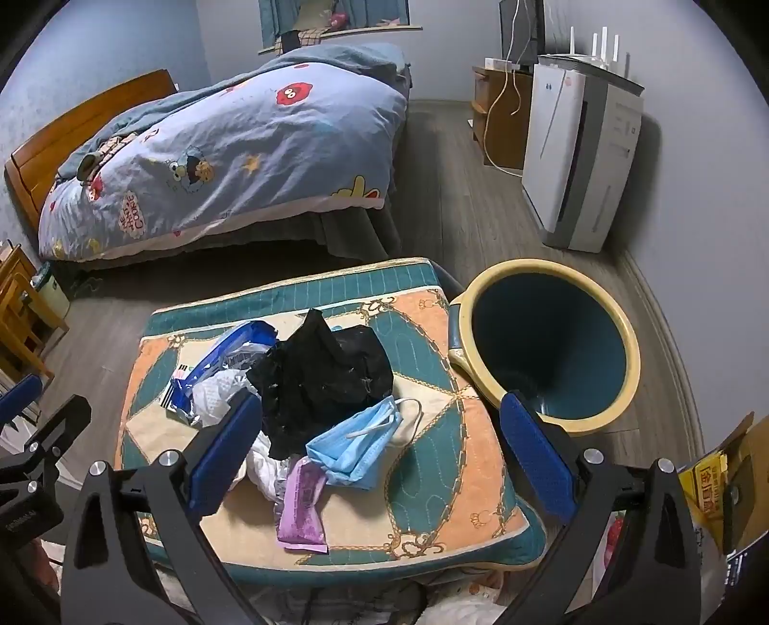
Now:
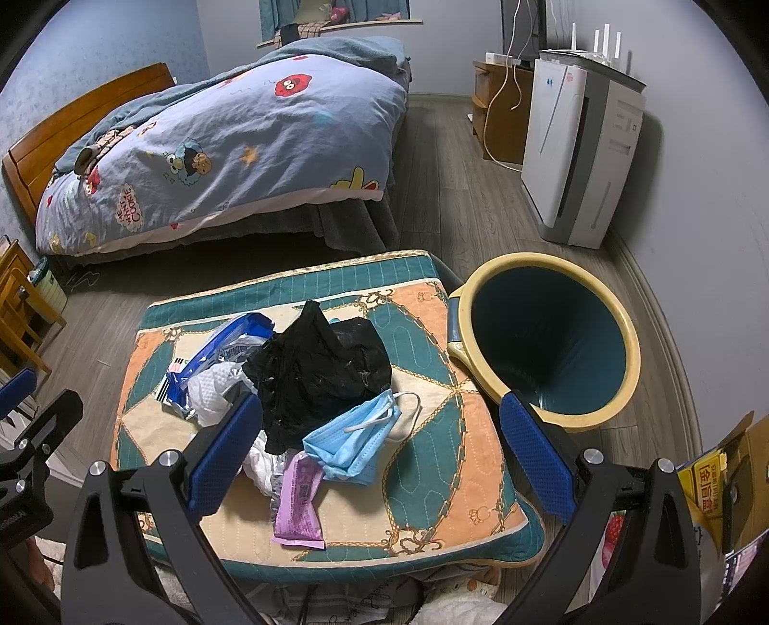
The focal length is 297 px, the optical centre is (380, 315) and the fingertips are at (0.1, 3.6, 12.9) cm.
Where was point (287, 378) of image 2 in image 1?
[291, 385]
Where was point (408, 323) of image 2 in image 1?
[409, 331]
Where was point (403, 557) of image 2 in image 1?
[405, 560]
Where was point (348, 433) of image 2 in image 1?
[350, 439]
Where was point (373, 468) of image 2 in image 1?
[375, 473]
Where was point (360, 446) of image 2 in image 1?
[362, 451]
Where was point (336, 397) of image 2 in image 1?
[338, 404]
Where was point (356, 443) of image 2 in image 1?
[359, 449]
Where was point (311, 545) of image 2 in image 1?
[314, 549]
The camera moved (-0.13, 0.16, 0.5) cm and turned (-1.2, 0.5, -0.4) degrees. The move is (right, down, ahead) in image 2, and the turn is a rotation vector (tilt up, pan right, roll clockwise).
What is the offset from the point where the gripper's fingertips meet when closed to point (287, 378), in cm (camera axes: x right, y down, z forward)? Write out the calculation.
Match in image 1: (291, 385)
Lens distortion: small
With the camera's turn undone = (291, 385) rotated by (1.2, -0.5, 0.4) degrees = (288, 378)
Shift in x = 288 - 287 = 1 px, too small to triangulate
Depth by eye ≈ 23.6 cm
Right of the camera ≈ -7.8 cm
Down from the camera ≈ 5.3 cm
Offset = (right, down, depth) - fingertips = (-7.8, 5.3, 23.6) - (0.1, 3.6, 12.9) = (-7.9, 1.7, 10.7) cm
Between the fingers? no
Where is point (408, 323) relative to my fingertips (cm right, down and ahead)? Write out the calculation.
Match in image 1: (409, 331)
Lens distortion: small
With the camera's turn undone = (409, 331) rotated by (1.2, -0.5, 0.4) degrees = (406, 325)
Shift in x = 406 - 408 = -2 px, too small to triangulate
Depth by eye ≈ 36.2 cm
Right of the camera = (x - centre x) * depth / focal length = (408 - 380) * 36.2 / 297 = 3.4 cm
Down from the camera = (y - centre y) * depth / focal length = (323 - 315) * 36.2 / 297 = 1.0 cm
Offset = (right, down, depth) - fingertips = (3.4, 1.0, 36.2) - (0.1, 3.6, 12.9) = (3.3, -2.6, 23.3) cm
Between the fingers? no
